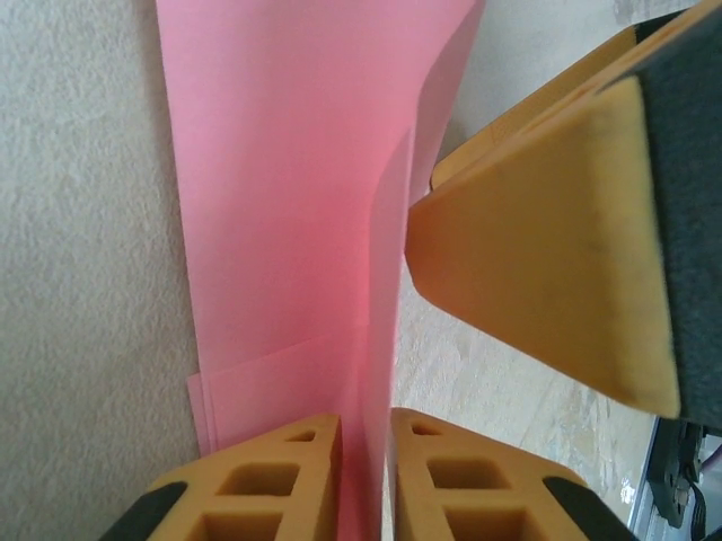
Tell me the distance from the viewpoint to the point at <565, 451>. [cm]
19.4 centimetres, roughly.
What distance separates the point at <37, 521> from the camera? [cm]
Somewhere near 6.3 centimetres.
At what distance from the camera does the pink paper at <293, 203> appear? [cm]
9.2 centimetres from the camera.
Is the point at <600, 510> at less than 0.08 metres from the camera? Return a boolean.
True
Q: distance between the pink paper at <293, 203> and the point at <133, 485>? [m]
My estimate is 0.058 metres.
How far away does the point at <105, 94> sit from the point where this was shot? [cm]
Maybe 6.9 centimetres.
